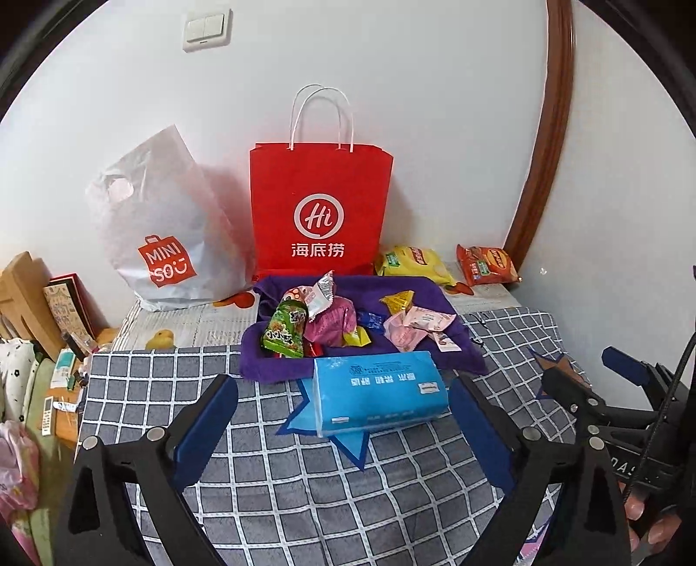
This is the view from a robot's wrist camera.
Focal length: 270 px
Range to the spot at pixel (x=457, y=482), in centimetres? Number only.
24.1
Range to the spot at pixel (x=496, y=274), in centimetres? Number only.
60.9
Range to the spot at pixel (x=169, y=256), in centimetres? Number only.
37.5
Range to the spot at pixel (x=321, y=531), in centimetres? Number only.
19.5
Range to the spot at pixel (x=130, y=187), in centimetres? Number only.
25.5
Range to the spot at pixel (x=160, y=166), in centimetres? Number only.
26.9
